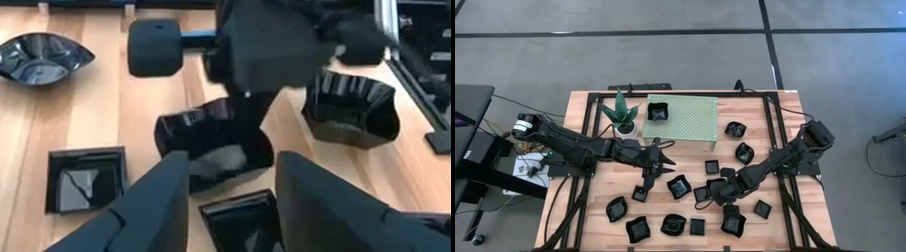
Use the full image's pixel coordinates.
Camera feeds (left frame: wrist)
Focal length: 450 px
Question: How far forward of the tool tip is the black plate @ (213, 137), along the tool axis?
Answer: 22.9 centimeters

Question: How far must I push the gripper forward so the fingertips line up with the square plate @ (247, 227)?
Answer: 18.8 centimeters

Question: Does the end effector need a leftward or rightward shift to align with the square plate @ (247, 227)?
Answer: Right

